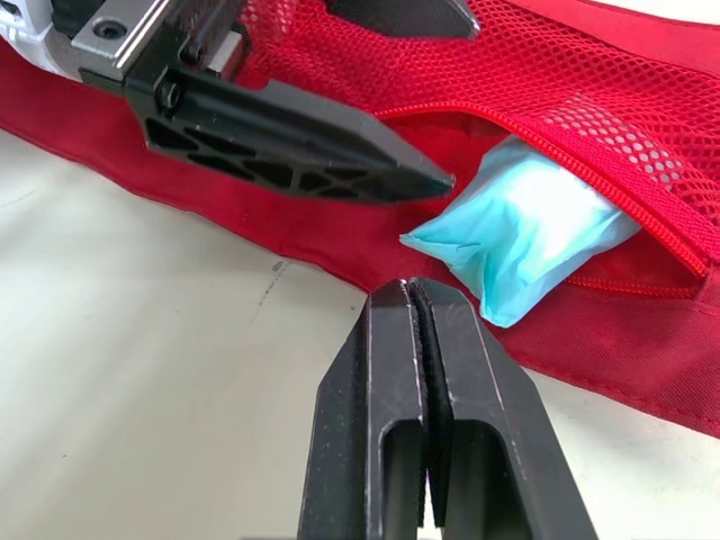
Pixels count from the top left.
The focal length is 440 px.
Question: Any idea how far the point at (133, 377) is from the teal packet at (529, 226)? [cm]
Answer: It comes to 11.7 centimetres.

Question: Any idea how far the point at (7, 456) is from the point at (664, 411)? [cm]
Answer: It comes to 17.4 centimetres.

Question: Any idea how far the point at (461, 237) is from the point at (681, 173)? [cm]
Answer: It comes to 7.2 centimetres.

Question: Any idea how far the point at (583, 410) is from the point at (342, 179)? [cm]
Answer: It comes to 9.0 centimetres.

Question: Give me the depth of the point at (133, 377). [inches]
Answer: Estimated at 4.9 inches.

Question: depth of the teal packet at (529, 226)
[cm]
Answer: Roughly 11.5 centimetres from the viewpoint.

